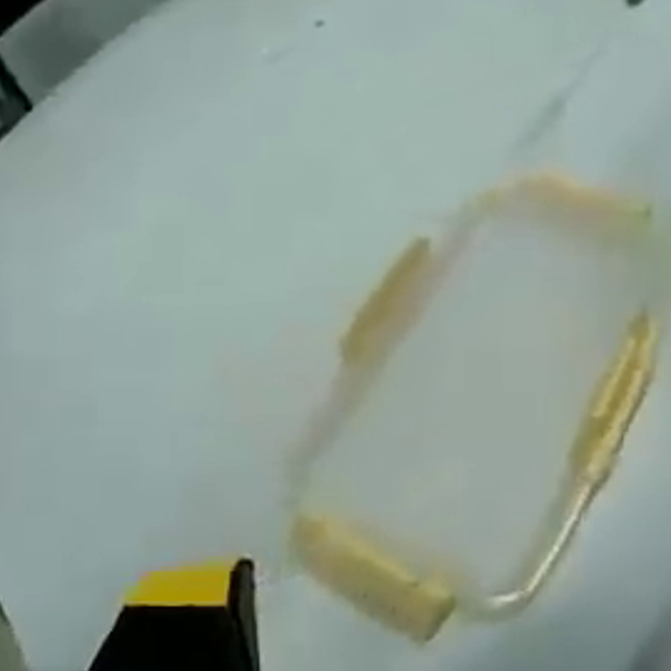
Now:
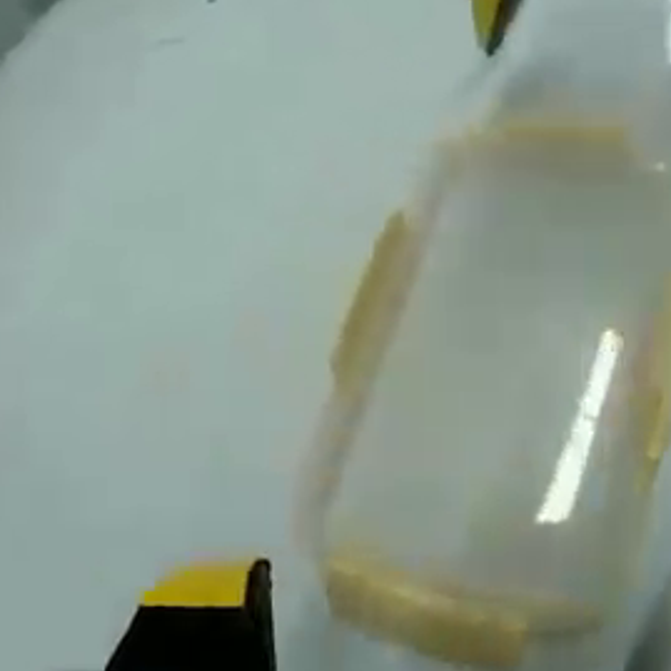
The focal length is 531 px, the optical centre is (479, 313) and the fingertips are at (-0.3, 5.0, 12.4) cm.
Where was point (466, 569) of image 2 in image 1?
[413, 539]
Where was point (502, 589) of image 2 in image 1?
[437, 561]
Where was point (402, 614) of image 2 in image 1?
[344, 562]
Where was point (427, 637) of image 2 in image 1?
[362, 588]
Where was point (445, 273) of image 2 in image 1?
[456, 297]
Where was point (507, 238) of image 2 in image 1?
[516, 279]
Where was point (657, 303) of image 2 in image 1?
[630, 350]
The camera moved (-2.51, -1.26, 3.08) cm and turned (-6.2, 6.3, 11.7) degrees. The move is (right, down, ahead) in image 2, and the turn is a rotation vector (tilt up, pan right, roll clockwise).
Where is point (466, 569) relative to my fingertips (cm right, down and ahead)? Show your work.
In image 1: (413, 539)
Lens distortion: noticeable, but triangulation still works here
Without the rotation = (413, 539) rotated by (6.2, -6.3, -11.7) degrees = (398, 491)
Disparity in y = 491 − 569 = -78 px
Pixels from centre = 491 − 313 = 178 px
Depth = (focal length × move down − pixels from centre × move ahead) ÷ disparity = (531 × (-1.26) − 178 × 3.08) ÷ (-78) = (-669.06 − 548.24) ÷ (-78) = -1217.3 ÷ (-78) = 15.6 cm
Right of the camera ≈ -0.4 cm
Down from the camera ≈ 8.2 cm
From the fingertips = (right, down, depth) − fingertips = (-0.4, 8.2, 15.6) − (-0.3, 5.0, 12.4) = (-0.1, 3.2, 3.2) cm
If I closed now, would that point be between the fingertips? no
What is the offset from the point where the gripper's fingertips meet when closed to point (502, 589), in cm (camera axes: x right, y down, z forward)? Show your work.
In image 1: (437, 561)
Lens distortion: noticeable, but triangulation still works here
Without the rotation = (437, 561) rotated by (6.2, -6.3, -11.7) degrees = (425, 505)
Disparity in y = 505 − 589 = -84 px
Pixels from centre = 505 − 313 = 192 px
Depth = (focal length × move down − pixels from centre × move ahead) ÷ disparity = (531 × (-1.26) − 192 × 3.08) ÷ (-84) = (-669.06 − 591.36) ÷ (-84) = -1260.42 ÷ (-84) = 15.0 cm
Right of the camera ≈ 0.7 cm
Down from the camera ≈ 8.7 cm
From the fingertips = (right, down, depth) − fingertips = (0.7, 8.7, 15.0) − (-0.3, 5.0, 12.4) = (1.0, 3.7, 2.6) cm
If I closed now, would that point be between the fingertips? no
